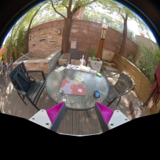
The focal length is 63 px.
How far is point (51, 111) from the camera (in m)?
0.099
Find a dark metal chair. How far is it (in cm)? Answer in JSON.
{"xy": [36, 90], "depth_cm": 86.7}
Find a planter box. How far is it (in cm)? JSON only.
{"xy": [95, 64], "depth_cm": 212.4}
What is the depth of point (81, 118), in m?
1.020
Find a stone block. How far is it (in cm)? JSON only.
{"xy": [43, 61], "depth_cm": 174.5}
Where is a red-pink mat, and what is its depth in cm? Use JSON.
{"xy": [71, 87], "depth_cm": 64.2}
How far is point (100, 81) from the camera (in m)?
0.789
